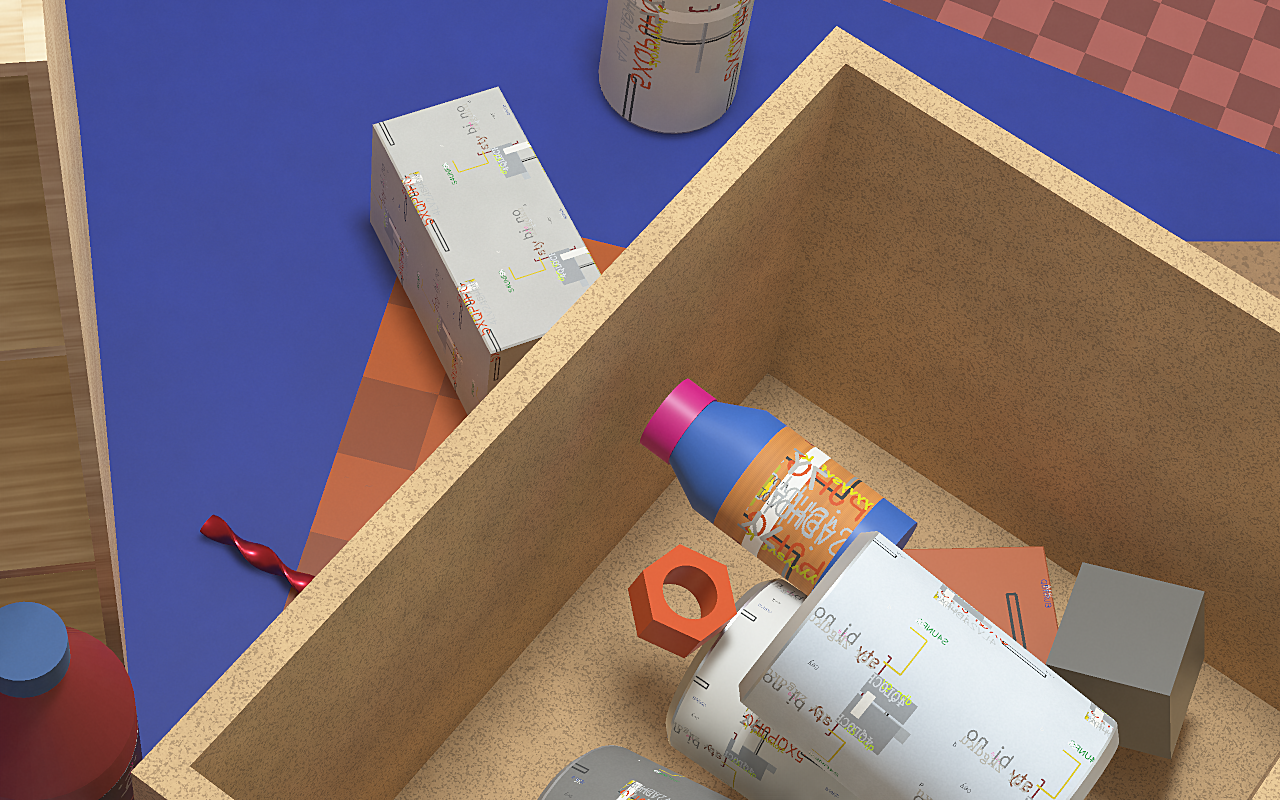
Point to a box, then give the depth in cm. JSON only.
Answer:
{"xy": [475, 236], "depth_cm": 117.1}

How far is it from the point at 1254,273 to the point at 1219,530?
20.1cm

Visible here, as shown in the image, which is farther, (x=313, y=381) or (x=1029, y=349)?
(x=313, y=381)

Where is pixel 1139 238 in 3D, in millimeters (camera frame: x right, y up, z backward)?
(184, 60, -1019)

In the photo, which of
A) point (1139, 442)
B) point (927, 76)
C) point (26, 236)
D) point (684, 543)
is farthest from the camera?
point (927, 76)

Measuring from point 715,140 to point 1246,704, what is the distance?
14.22 inches

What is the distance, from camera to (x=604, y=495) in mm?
1113

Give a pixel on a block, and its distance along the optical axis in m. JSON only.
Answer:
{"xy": [1132, 652], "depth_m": 1.077}

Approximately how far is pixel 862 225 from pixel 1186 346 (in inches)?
5.76

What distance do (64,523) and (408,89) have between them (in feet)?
1.23

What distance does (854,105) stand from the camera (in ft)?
3.49

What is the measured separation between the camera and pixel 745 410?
1.01 m

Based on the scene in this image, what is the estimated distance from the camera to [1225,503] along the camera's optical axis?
109.1 cm

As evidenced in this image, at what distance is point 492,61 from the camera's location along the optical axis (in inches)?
51.81

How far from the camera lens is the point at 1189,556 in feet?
3.71

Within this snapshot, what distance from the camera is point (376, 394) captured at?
1209mm

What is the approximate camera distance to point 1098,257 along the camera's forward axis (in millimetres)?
1036

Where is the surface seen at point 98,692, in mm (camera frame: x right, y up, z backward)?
(-189, -102, -967)

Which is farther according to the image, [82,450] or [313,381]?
[313,381]
